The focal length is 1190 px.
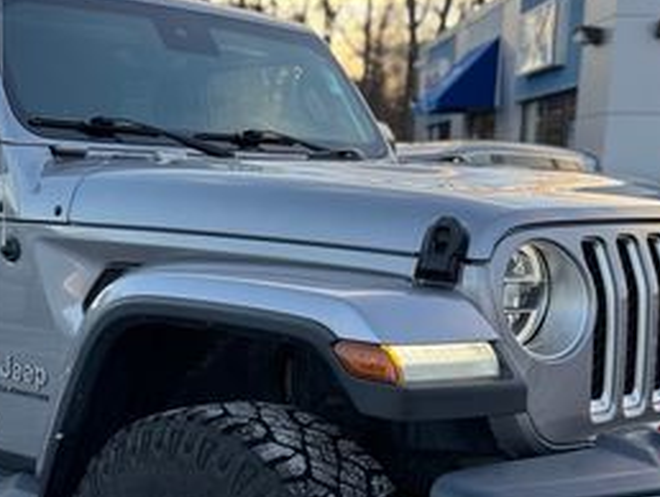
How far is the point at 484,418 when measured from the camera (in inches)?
94.8

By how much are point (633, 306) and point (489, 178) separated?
1.90 feet

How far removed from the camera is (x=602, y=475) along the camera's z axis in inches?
91.8

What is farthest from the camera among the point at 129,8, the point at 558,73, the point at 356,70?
the point at 356,70

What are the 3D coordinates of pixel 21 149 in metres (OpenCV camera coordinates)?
(-0.83, -0.26, 3.17)

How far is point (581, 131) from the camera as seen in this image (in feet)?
64.3

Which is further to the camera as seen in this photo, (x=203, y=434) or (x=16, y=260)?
(x=16, y=260)

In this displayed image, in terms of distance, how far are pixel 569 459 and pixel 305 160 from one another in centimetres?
146

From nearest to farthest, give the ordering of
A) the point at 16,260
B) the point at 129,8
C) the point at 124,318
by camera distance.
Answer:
the point at 124,318 < the point at 16,260 < the point at 129,8

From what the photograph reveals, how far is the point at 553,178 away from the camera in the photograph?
3.24 meters

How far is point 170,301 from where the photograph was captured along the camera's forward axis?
2.53 m

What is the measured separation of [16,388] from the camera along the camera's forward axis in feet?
10.3

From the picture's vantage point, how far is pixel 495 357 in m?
2.34

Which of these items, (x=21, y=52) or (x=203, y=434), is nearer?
(x=203, y=434)

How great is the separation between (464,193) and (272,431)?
2.24 feet

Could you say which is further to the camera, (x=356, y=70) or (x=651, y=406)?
(x=356, y=70)

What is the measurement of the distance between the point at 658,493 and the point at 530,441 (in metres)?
0.26

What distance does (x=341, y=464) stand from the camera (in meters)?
2.37

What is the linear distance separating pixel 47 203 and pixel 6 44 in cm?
60

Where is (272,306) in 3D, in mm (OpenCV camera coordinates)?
(-116, 115, 2379)

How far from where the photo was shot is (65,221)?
9.84 feet

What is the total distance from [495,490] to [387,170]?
46.1 inches

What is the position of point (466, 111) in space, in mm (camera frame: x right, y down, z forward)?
(2966, -2960, 27236)
